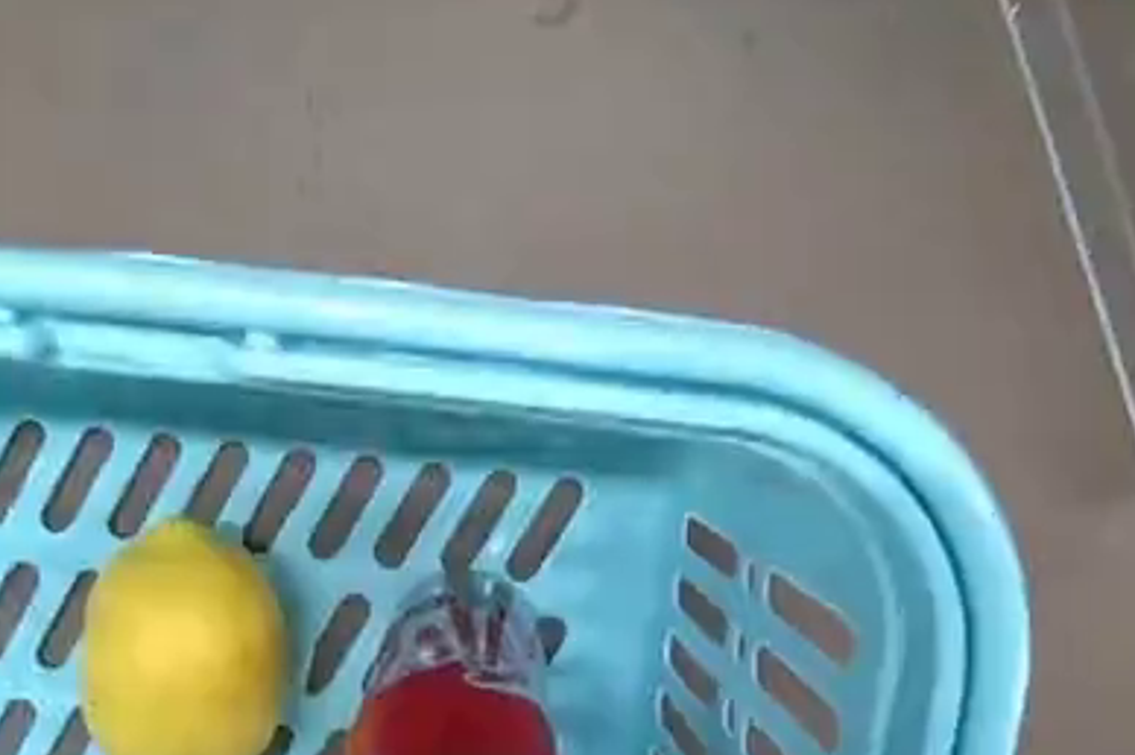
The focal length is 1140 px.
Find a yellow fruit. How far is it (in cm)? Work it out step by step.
Location: (182, 624)
Edges: (83, 661), (285, 661)
Apparent span = 285 − 83 = 202 px
Actual span ≈ 5.7 cm
Depth = focal length × actual span / apparent span = 1140 × 5.7 / 202 = 32.2 cm
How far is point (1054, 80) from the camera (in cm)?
34.6
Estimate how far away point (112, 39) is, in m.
0.342
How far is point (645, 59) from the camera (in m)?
0.344
